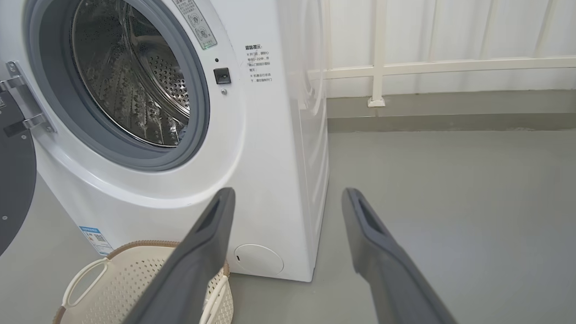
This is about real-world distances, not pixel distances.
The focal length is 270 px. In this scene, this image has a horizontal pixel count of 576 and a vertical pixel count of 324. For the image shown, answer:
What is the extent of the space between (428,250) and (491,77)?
84.4 centimetres

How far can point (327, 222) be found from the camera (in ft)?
2.257

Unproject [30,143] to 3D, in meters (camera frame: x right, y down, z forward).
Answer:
(-0.449, -0.032, 0.442)

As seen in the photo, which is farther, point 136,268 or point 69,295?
point 136,268

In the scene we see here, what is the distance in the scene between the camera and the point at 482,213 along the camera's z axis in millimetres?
656

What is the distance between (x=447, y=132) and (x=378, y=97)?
27.6 centimetres

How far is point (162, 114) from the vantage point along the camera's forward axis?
0.608 metres

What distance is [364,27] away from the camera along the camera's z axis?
94.6cm

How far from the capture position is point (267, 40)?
298mm

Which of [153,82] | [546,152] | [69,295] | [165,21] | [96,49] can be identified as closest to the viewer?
[165,21]

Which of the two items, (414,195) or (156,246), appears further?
(414,195)

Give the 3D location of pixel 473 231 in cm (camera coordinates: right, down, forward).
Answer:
(41.3, 15.5, 61.5)

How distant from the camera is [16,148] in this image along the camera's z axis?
0.421m

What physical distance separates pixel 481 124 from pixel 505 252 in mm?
574

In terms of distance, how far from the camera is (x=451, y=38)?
36.74 inches

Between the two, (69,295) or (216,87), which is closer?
(216,87)

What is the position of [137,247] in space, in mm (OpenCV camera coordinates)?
(-303, 172, 539)

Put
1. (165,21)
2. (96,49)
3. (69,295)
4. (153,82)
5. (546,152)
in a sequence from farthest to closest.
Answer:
(546,152), (153,82), (96,49), (69,295), (165,21)

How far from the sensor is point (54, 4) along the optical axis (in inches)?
13.64

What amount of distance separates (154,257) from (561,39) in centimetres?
138.4

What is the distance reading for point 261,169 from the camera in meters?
0.401

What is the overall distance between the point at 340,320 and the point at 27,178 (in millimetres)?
601

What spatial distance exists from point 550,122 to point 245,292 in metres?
1.124
